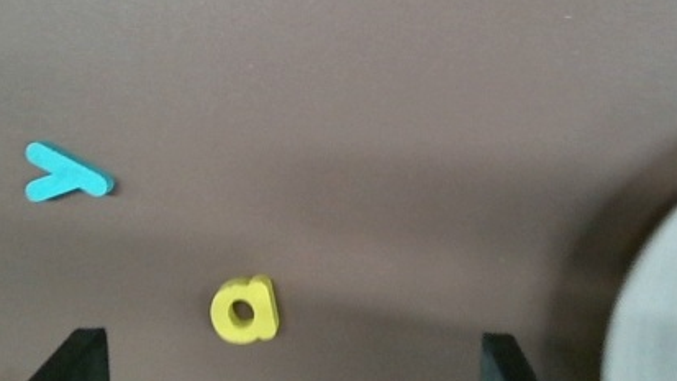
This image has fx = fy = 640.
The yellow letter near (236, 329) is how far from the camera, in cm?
about 25.3 centimeters
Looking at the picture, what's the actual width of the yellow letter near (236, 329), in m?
about 0.027 meters
